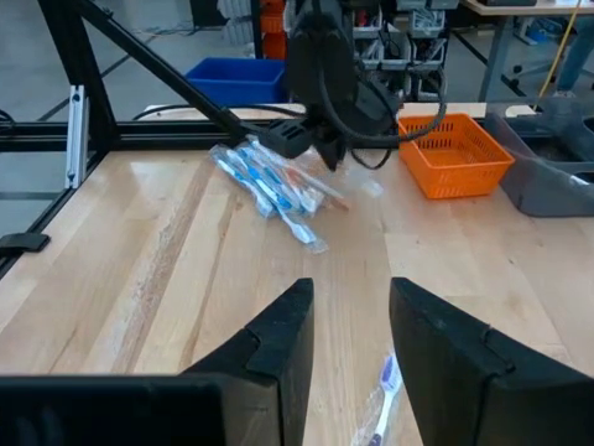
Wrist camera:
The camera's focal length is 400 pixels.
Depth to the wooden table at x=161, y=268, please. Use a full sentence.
The wooden table at x=161, y=268 lies at roughly 17 inches from the camera.

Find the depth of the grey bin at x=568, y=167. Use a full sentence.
Relative to the camera, the grey bin at x=568, y=167 sits at a depth of 17 inches.

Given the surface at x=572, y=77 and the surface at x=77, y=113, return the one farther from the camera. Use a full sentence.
Comparing the surface at x=77, y=113 and the surface at x=572, y=77, the more distant object is the surface at x=572, y=77.

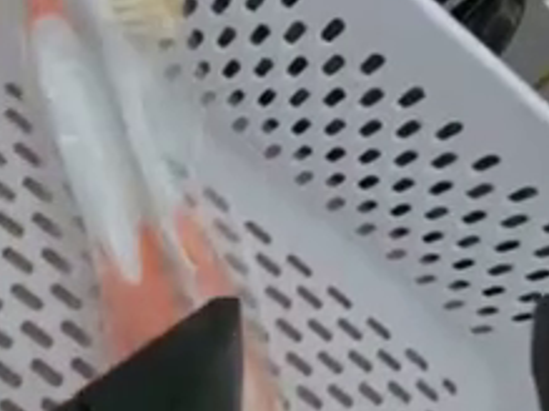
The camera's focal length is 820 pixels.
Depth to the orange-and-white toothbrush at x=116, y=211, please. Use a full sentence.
The orange-and-white toothbrush at x=116, y=211 lies at roughly 7 inches from the camera.

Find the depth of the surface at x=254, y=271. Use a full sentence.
Relative to the camera, the surface at x=254, y=271 sits at a depth of 8 inches.

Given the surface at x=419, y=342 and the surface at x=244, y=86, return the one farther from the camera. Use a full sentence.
Comparing the surface at x=244, y=86 and the surface at x=419, y=342, the more distant object is the surface at x=419, y=342.

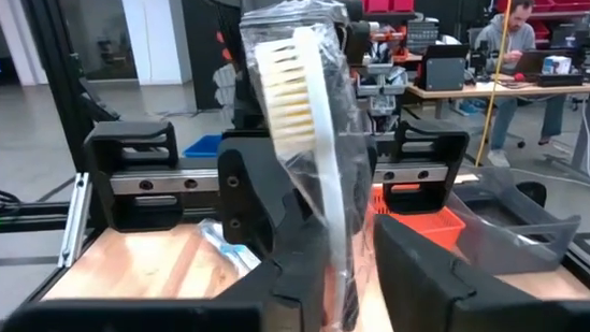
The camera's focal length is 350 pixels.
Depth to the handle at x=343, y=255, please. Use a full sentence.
The handle at x=343, y=255 lies at roughly 4 inches from the camera.

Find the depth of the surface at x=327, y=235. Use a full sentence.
Relative to the camera, the surface at x=327, y=235 sits at a depth of 4 inches.

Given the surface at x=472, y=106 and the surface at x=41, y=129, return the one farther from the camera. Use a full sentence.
Comparing the surface at x=41, y=129 and the surface at x=472, y=106, the more distant object is the surface at x=41, y=129.

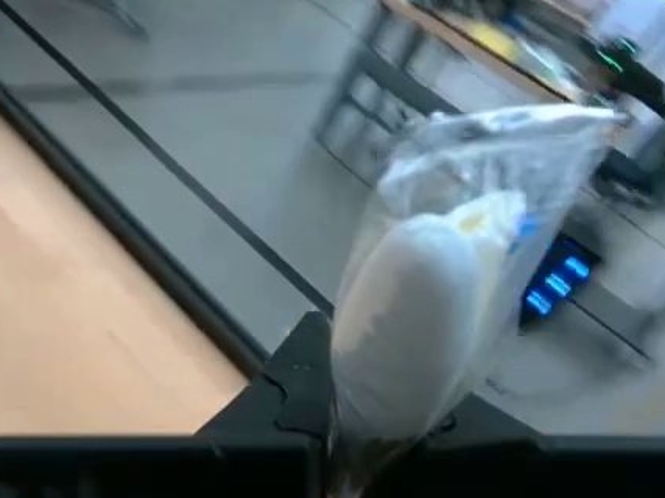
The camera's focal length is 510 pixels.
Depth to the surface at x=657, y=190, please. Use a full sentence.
The surface at x=657, y=190 lies at roughly 104 inches from the camera.

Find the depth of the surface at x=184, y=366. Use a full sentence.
Relative to the camera, the surface at x=184, y=366 sits at a depth of 14 inches.

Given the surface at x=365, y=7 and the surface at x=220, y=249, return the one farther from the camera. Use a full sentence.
Comparing the surface at x=220, y=249 and the surface at x=365, y=7, the more distant object is the surface at x=365, y=7.

